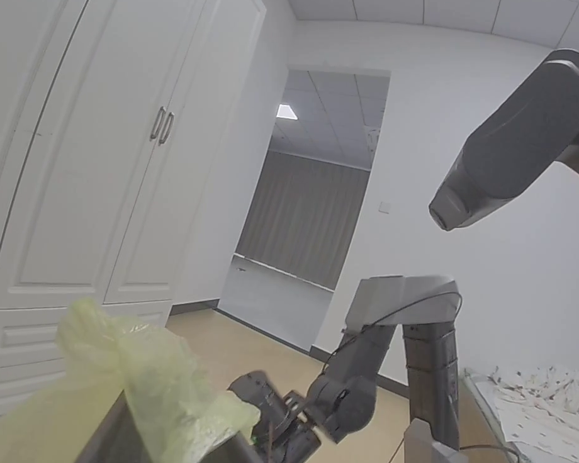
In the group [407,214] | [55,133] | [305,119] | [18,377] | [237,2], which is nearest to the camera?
[55,133]

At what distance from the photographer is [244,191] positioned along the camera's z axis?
2921mm

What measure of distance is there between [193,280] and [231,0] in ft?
6.65

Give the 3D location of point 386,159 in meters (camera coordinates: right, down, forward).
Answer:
(0.789, -0.555, 2.671)

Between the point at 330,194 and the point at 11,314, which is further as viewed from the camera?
the point at 330,194

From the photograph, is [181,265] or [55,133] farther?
[181,265]

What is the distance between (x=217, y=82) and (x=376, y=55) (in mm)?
2171

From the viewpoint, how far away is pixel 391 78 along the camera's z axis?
2694mm

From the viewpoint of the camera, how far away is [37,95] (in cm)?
51.2

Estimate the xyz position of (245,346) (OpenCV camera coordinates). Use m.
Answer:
(-0.288, 0.848, 2.374)

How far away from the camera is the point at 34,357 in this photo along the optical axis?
693 millimetres

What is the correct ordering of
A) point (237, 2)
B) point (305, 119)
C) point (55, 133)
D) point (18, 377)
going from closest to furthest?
point (55, 133)
point (18, 377)
point (237, 2)
point (305, 119)

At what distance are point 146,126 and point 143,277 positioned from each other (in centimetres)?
53.2

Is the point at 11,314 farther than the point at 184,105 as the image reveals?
No

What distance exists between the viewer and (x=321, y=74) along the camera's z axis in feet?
12.54

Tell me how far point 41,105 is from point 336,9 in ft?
9.71

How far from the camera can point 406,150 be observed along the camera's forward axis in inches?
103.51

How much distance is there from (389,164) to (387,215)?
1.307ft

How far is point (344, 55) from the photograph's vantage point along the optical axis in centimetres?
284.1

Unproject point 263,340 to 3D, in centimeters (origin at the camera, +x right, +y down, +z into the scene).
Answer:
(-18.1, 88.5, 266.3)

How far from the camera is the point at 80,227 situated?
2.414ft

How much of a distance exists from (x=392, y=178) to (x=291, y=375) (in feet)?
5.34

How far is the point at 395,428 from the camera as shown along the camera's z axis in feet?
6.13
